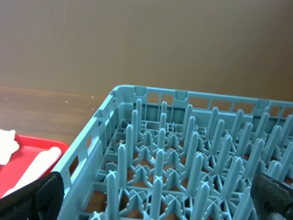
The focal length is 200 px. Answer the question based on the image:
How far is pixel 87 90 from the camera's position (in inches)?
25.47

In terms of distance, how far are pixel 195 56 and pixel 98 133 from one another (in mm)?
368

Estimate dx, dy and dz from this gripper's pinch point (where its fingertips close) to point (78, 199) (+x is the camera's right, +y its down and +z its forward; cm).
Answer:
(-9.2, 8.1, 16.5)

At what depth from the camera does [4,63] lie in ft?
2.095

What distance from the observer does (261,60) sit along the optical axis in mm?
539

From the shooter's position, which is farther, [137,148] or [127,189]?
[137,148]

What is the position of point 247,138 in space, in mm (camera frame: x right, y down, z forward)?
(189, 54, 358)

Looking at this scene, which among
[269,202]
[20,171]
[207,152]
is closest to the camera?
[269,202]

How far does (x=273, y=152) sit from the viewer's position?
0.396 m

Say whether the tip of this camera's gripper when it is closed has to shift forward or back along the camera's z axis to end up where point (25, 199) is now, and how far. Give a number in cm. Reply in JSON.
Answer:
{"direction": "back", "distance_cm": 2.4}

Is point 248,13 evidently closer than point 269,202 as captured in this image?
No

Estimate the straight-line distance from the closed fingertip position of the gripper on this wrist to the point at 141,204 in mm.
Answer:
198

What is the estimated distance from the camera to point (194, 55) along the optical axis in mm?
557

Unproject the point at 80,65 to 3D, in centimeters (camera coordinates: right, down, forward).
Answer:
(-19.8, -13.5, 61.2)

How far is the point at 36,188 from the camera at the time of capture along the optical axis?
7.7cm

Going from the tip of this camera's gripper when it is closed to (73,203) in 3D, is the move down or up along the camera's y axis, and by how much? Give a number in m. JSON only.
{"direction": "down", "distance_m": 0.079}

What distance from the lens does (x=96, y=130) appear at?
32.3 cm

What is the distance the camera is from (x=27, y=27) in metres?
0.580

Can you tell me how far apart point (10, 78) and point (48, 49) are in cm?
17.6

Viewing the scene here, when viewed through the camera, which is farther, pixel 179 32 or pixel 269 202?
pixel 179 32

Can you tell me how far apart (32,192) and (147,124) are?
1.317 feet

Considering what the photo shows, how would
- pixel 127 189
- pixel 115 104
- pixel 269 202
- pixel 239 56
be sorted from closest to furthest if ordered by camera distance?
pixel 269 202
pixel 127 189
pixel 115 104
pixel 239 56

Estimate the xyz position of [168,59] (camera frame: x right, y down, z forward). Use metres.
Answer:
(0.063, -0.148, 0.570)

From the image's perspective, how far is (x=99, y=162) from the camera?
332mm

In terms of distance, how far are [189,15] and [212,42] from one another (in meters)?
0.097

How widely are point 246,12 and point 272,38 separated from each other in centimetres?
10.3

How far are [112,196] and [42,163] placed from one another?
0.601 ft
